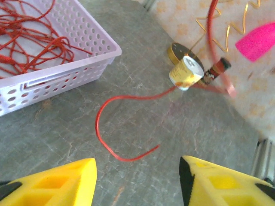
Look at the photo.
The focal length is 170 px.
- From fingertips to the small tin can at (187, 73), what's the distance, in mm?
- 393mm
